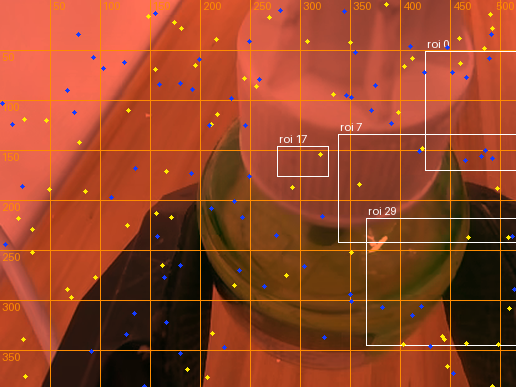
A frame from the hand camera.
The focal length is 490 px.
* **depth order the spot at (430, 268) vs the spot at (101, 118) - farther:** the spot at (101, 118)
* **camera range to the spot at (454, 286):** 8.1 cm
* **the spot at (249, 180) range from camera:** 6.4 cm
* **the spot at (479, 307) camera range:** 7.2 cm
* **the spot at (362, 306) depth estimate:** 6.5 cm
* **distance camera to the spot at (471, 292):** 7.5 cm
